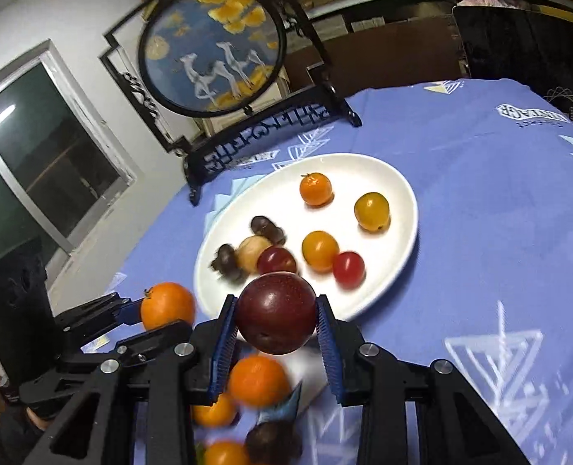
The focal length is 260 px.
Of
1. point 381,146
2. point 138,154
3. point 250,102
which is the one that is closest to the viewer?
point 381,146

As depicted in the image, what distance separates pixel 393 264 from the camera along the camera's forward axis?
188 mm

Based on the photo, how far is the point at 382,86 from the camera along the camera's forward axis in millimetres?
977

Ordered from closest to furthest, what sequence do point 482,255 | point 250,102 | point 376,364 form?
1. point 376,364
2. point 482,255
3. point 250,102

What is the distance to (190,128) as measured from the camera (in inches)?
59.16

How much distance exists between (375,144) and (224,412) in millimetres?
416

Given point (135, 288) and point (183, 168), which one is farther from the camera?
point (183, 168)

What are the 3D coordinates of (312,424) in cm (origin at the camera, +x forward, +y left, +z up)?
(15.2, -2.1, -14.6)

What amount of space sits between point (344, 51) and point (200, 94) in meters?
0.851

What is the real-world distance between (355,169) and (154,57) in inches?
18.30

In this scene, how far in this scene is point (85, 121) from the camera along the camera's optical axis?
0.994 meters

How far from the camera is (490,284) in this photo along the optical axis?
160 millimetres

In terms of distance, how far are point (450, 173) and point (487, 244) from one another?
0.387ft

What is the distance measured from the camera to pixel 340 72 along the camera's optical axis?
1.014 m

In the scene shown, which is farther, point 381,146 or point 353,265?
point 381,146

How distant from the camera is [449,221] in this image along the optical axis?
0.733 ft

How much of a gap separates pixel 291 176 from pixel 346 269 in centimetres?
19.4

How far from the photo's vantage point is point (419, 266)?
0.210m

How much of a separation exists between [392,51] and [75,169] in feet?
5.546

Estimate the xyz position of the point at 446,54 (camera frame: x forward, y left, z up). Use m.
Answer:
(0.721, -0.689, 0.762)

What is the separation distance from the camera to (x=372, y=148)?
0.382 m

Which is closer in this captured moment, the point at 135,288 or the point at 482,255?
the point at 482,255

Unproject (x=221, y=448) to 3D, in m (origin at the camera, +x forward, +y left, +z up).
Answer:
(0.133, 0.047, -0.160)
